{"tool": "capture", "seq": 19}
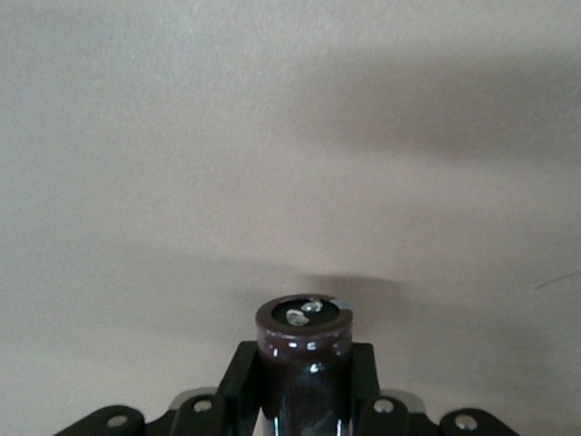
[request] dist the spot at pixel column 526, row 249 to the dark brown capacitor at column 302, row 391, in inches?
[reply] 3.5 in
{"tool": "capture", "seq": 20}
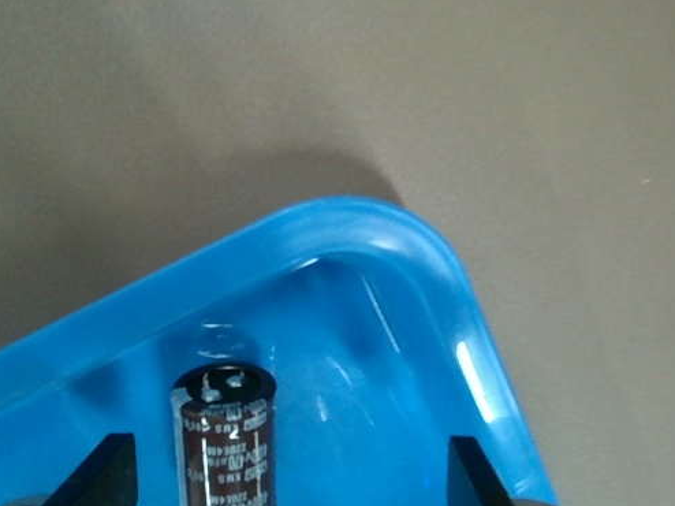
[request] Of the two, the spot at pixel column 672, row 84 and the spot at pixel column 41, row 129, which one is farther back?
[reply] the spot at pixel column 672, row 84
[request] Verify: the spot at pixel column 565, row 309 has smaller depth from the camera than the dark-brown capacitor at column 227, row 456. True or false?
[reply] false
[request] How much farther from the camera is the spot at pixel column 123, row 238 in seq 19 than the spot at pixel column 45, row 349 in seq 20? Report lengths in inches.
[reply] 2.8 in
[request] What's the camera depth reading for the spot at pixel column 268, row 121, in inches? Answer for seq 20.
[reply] 5.9 in
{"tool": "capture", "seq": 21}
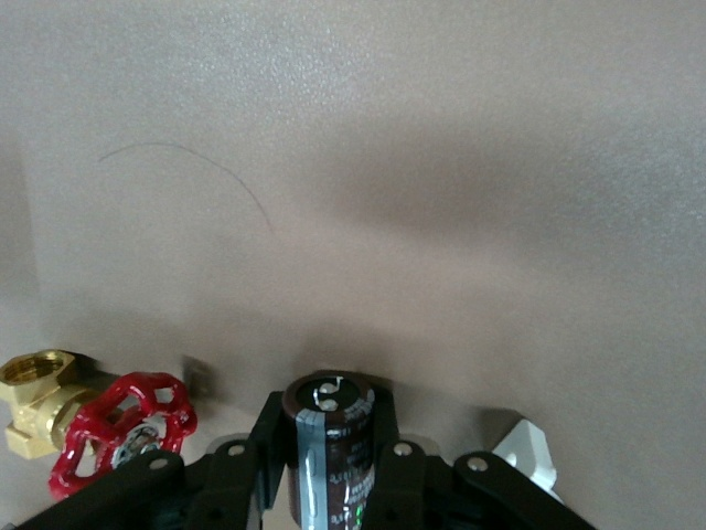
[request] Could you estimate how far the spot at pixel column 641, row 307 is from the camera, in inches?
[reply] 5.1 in
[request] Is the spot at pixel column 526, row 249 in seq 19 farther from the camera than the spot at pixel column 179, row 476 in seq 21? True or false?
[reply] true
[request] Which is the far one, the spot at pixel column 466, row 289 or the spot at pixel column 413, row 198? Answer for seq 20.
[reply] the spot at pixel column 413, row 198
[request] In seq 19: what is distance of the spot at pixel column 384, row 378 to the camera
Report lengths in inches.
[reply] 7.3 in
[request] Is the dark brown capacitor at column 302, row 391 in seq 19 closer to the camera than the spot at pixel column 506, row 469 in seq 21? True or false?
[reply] false
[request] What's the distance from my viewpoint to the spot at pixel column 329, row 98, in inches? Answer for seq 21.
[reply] 4.9 in
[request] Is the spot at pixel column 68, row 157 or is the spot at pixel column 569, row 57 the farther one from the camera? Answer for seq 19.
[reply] the spot at pixel column 68, row 157
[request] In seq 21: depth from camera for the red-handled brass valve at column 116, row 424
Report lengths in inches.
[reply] 5.3 in
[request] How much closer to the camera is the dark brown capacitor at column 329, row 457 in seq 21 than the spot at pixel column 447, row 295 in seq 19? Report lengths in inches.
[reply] 1.6 in
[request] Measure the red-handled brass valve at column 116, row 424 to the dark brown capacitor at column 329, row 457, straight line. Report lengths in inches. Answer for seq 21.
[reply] 2.7 in
